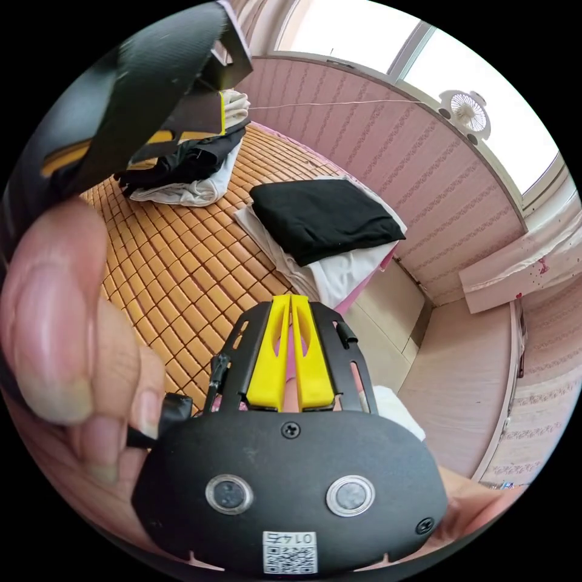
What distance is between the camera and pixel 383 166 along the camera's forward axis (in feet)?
2.348

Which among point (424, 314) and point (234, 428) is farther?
point (424, 314)

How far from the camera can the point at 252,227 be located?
28.0cm

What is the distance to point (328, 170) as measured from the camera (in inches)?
16.42

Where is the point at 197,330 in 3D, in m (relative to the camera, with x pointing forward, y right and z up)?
(0.216, -0.135, -0.047)

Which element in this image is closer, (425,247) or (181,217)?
(181,217)

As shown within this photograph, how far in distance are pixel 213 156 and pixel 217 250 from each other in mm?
182

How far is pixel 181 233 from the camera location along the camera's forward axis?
0.834 ft

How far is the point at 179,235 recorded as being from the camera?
0.827ft

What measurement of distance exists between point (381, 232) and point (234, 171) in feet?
1.209

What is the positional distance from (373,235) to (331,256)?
0.107 m

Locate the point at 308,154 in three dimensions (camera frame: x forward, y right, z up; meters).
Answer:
(0.431, 0.049, 0.454)

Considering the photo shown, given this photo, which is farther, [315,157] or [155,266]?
[315,157]

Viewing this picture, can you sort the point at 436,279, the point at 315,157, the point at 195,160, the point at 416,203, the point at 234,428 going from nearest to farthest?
the point at 234,428
the point at 195,160
the point at 315,157
the point at 416,203
the point at 436,279

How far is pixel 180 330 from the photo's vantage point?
21.1 cm

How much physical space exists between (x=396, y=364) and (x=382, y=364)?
0.122 m

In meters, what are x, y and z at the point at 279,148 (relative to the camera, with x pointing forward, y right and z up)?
(0.416, -0.045, 0.468)

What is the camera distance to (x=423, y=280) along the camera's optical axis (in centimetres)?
104.5

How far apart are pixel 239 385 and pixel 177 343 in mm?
204

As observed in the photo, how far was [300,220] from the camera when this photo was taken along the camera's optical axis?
0.254 meters

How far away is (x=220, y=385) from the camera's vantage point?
0.062 m

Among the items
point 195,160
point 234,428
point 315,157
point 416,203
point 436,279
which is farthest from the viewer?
point 436,279

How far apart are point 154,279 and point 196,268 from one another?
0.076 metres
